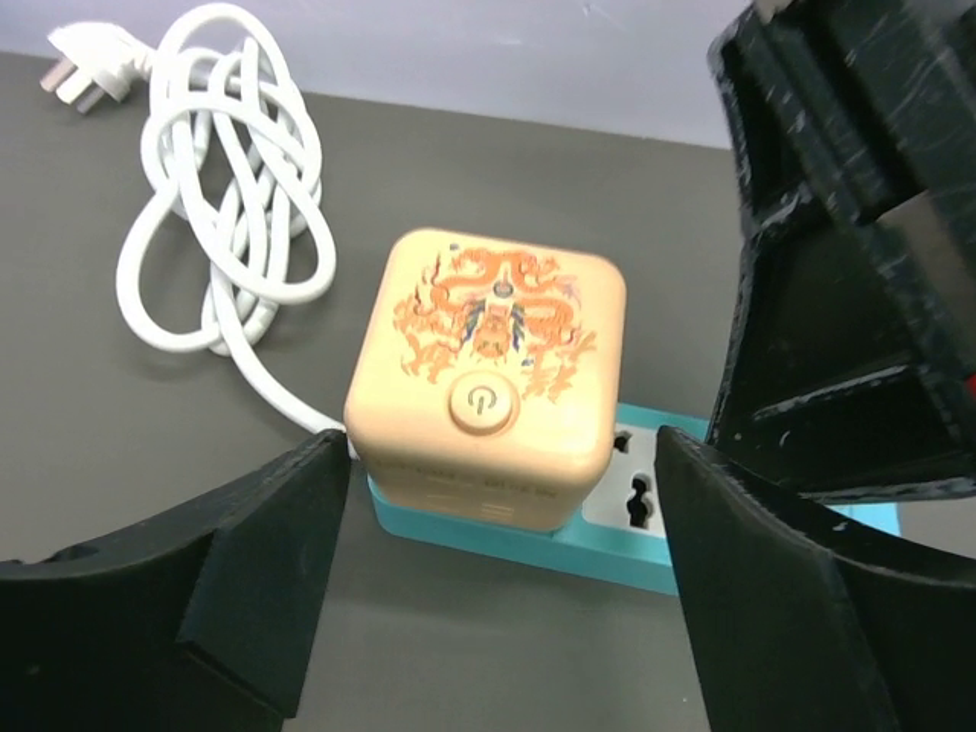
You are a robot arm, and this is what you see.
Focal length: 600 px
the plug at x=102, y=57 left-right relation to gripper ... left
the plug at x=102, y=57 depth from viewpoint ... 270 millimetres
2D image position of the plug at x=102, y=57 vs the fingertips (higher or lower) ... higher
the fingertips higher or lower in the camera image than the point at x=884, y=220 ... lower
